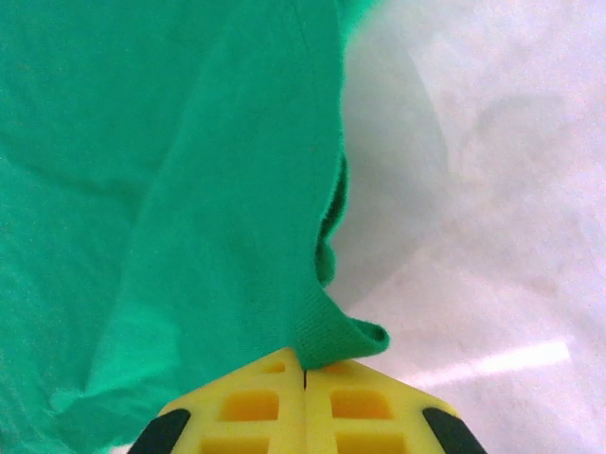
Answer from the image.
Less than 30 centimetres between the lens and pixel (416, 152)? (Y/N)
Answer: Y
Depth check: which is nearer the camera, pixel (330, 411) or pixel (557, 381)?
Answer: pixel (330, 411)
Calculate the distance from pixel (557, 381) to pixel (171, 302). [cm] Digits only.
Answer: 19.5
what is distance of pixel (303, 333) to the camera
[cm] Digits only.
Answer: 8.6
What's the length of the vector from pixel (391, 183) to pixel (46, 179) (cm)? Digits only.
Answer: 24.9
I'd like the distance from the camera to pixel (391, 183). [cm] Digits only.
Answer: 15.3
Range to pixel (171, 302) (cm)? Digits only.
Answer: 22.4
